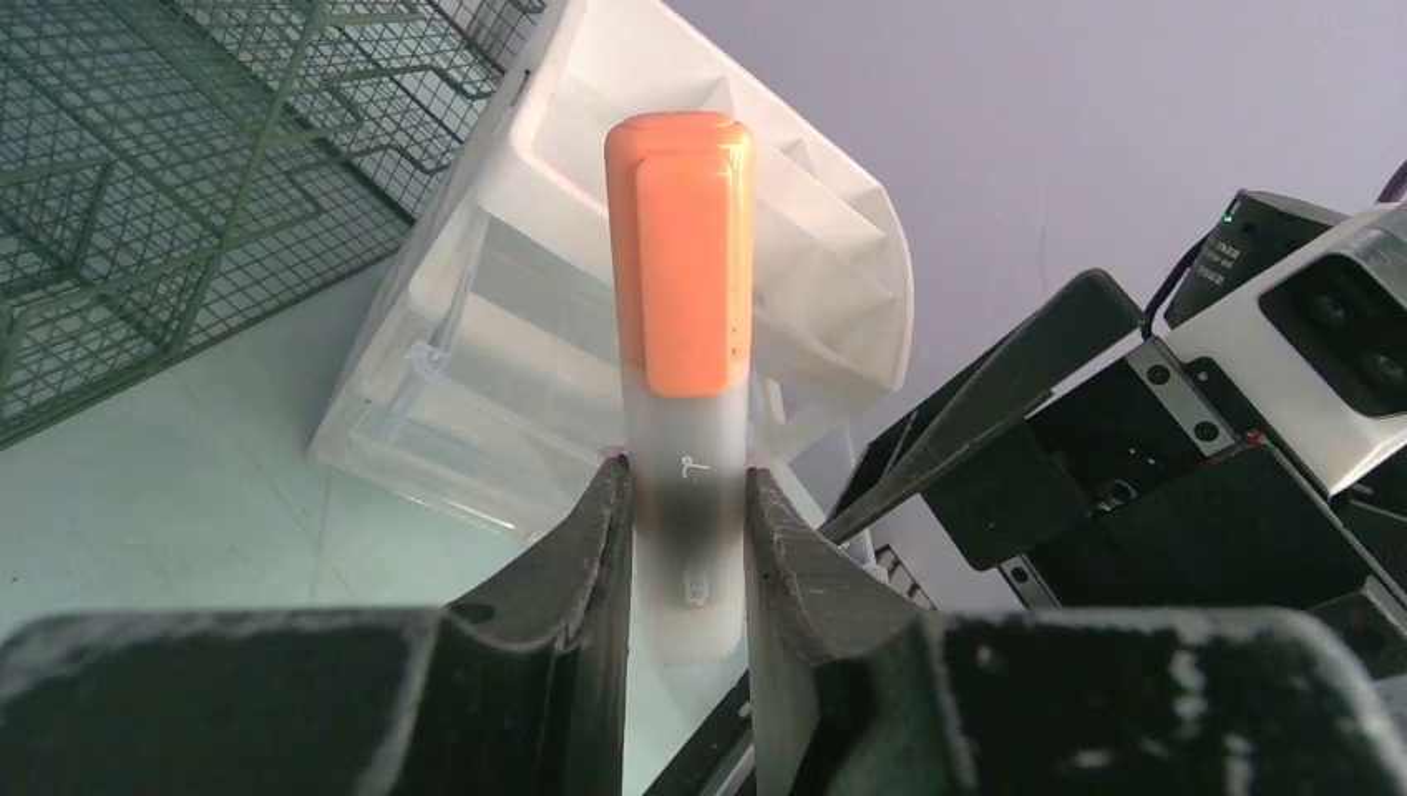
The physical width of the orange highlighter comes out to 0.9in.
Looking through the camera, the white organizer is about 13.7in away.
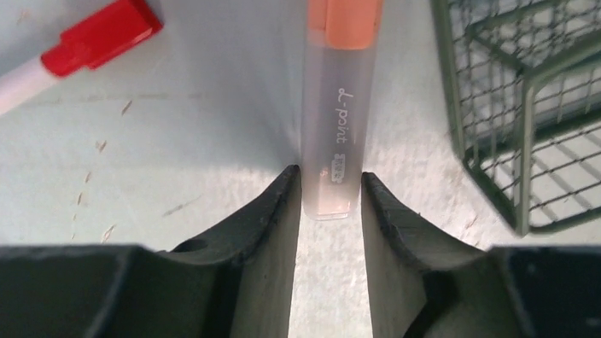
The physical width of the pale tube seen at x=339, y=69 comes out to 0.9in.
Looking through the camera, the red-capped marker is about 4.1in away.
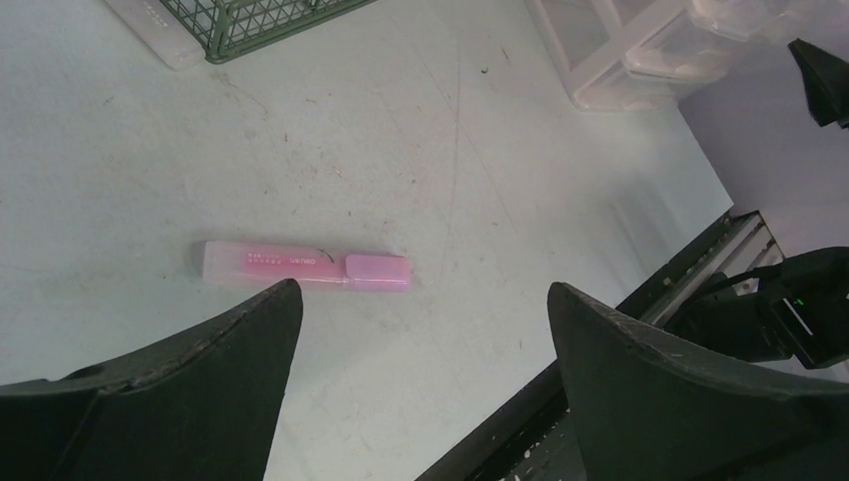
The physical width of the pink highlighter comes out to 0.9in.
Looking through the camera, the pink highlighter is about 8.8in away.
